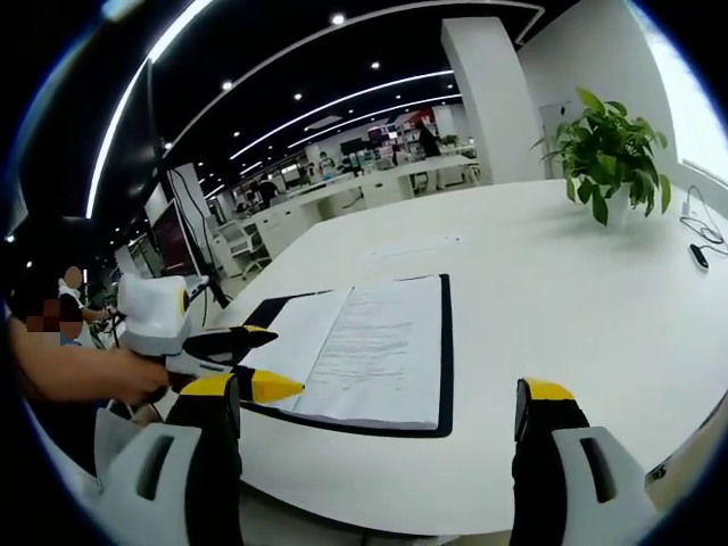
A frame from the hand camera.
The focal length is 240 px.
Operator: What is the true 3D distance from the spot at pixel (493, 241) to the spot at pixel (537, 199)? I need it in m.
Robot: about 0.40 m
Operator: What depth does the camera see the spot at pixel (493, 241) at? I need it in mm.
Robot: about 520 mm
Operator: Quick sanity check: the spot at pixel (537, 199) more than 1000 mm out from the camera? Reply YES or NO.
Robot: NO
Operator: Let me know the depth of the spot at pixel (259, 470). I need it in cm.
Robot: about 20 cm
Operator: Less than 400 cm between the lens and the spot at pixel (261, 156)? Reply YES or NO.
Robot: NO
